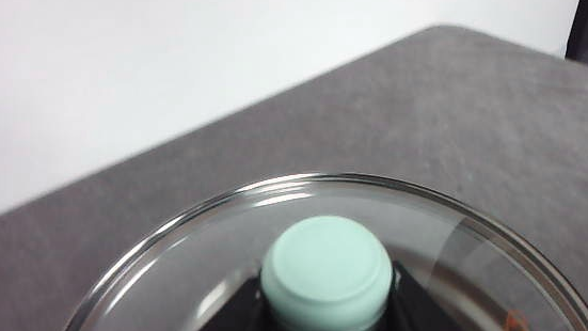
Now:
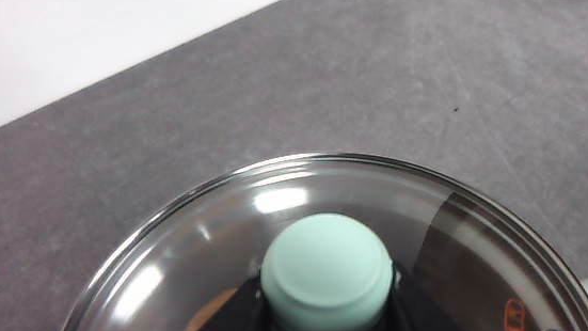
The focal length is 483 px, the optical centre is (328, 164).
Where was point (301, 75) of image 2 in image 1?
[321, 151]
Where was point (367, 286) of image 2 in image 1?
moved
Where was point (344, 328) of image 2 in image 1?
moved
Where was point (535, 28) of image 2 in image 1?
[530, 117]
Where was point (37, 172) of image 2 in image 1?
[86, 232]
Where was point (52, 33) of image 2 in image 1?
[107, 109]
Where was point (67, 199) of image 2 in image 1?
[112, 257]
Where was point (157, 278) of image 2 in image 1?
hidden
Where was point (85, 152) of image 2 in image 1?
[129, 215]
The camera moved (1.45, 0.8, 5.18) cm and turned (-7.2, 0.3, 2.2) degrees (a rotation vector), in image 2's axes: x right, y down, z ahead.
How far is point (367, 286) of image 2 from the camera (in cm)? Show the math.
Same point in image 1: it moved, so can't triangulate
Depth by eye ≈ 10.3 cm
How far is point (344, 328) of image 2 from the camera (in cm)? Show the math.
Same point in image 1: it moved, so can't triangulate
Depth by eye ≈ 10.1 cm
